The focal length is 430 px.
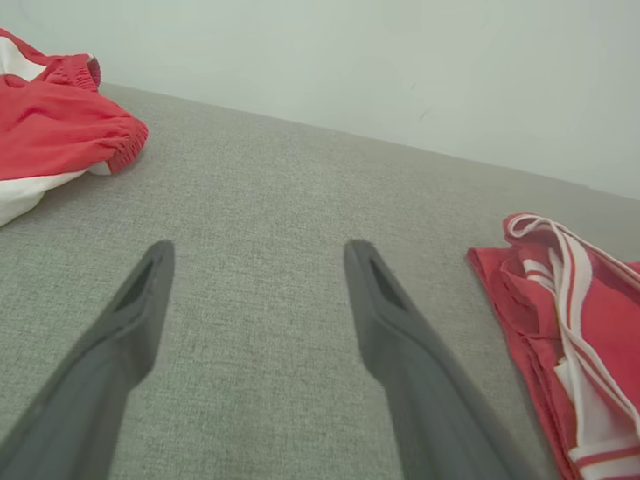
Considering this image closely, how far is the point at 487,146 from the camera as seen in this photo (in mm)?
698

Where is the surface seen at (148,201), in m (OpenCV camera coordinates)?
(-0.108, -0.025, 0.255)

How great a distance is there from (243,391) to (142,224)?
0.386 feet

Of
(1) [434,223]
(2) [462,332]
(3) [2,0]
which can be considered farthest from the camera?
(3) [2,0]

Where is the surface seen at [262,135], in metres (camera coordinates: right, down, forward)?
(-0.053, -0.098, 0.392)

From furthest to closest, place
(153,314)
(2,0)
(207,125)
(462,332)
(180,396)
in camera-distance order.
(2,0) > (207,125) > (462,332) > (180,396) > (153,314)

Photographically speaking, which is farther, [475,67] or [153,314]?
[475,67]

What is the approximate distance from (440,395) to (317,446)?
4.94 inches

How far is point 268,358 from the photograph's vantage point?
0.198 meters

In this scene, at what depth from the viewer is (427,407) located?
69 millimetres

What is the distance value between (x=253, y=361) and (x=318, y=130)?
1.007ft

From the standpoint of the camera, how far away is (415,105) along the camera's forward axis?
2.132ft

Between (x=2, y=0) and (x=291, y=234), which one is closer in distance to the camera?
(x=291, y=234)

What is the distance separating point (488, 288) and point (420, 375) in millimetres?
222

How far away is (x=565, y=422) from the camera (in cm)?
20.8

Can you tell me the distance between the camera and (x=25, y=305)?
0.586 ft

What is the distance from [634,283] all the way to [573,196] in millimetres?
244

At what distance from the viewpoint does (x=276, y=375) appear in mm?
193

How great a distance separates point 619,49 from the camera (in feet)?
2.088

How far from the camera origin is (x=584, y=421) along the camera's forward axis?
0.206m

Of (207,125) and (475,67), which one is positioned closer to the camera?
(207,125)

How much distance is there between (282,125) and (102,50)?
332mm

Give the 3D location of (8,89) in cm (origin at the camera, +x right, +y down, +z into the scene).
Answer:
(-21.7, -10.6, 26.3)
